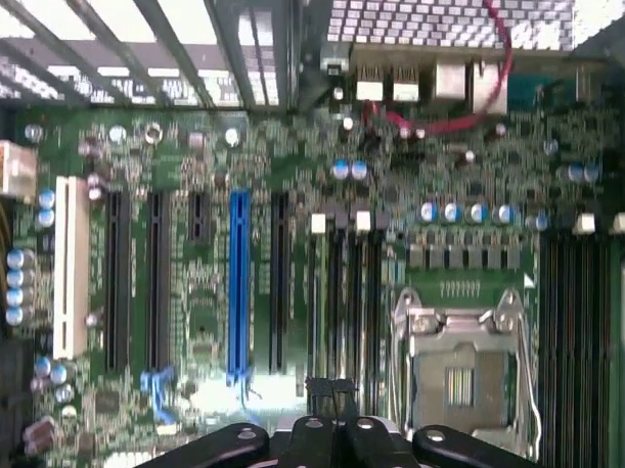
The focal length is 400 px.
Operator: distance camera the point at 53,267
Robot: 8.0in
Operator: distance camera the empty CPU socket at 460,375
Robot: 8.3in
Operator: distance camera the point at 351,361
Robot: 8.2in
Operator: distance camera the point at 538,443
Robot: 8.3in
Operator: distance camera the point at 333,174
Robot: 8.0in
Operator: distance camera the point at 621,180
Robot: 8.7in
